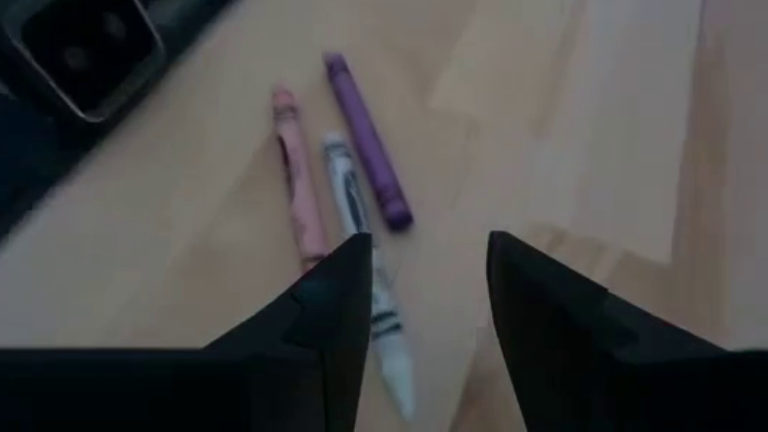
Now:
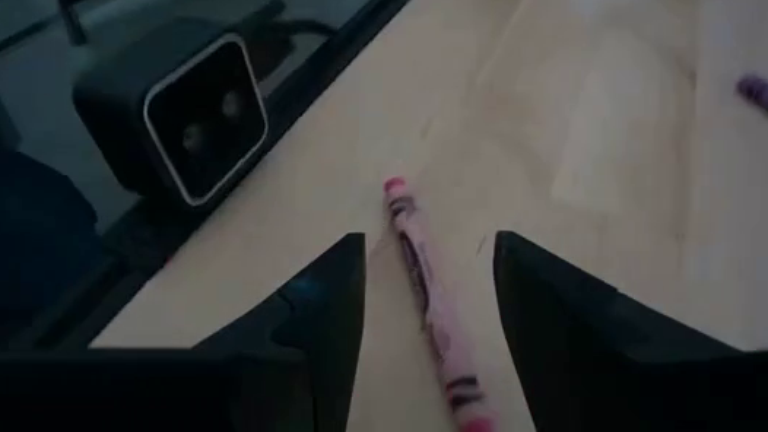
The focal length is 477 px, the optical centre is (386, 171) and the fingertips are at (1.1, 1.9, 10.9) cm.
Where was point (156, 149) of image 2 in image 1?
[38, 70]
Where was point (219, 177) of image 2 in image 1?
[114, 95]
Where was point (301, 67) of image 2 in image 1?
out of view
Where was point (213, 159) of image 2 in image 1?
[105, 79]
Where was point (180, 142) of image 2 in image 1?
[63, 62]
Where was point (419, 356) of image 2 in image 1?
[285, 238]
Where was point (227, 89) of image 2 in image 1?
[107, 12]
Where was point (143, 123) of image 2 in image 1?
[18, 45]
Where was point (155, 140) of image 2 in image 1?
[34, 62]
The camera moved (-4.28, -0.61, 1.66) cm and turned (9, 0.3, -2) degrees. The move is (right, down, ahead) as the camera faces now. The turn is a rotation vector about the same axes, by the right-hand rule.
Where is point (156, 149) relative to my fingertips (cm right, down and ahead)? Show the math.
In image 1: (38, 70)
Lens distortion: small
With the camera's turn undone = (38, 70) rotated by (-9, -0.3, 2) degrees = (44, 134)
Shift in x = 44 − 156 = -112 px
Pixels from centre = 44 − 386 = -342 px
Depth = (focal length × move right − pixels from centre × move ahead) / shift = (477 × (-4.28) − (-342) × 1.66) / (-112) = (-2041.56 − (-567.72)) / (-112) = -1473.84 / (-112) = 13.2 cm
Right of the camera = (x − centre x) × depth / focal length = (156 − 386) × 13.2 / 477 = -6.4 cm
Down from the camera = (y − centre y) × depth / focal length = (149 − 171) × 13.2 / 477 = -0.6 cm
From the fingertips = (right, down, depth) − fingertips = (-6.4, -0.6, 13.2) − (1.1, 1.9, 10.9) = (-7.5, -2.5, 2.3) cm
Between the fingers? no
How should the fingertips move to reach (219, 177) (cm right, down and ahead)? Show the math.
In image 1: (114, 95)
Lens distortion: small
With the camera's turn undone = (114, 95) rotated by (-9, -0.3, 2) degrees = (116, 161)
Shift in x = 116 − 219 = -103 px
Pixels from centre = 116 − 386 = -270 px
Depth = (focal length × move right − pixels from centre × move ahead) / shift = (477 × (-4.28) − (-270) × 1.66) / (-103) = (-2041.56 − (-448.2)) / (-103) = -1593.36 / (-103) = 15.5 cm
Right of the camera = (x − centre x) × depth / focal length = (219 − 386) × 15.5 / 477 = -5.4 cm
Down from the camera = (y − centre y) × depth / focal length = (177 − 171) × 15.5 / 477 = 0.2 cm
From the fingertips = (right, down, depth) − fingertips = (-5.4, 0.2, 15.5) − (1.1, 1.9, 10.9) = (-6.5, -1.7, 4.6) cm
Between the fingers? no
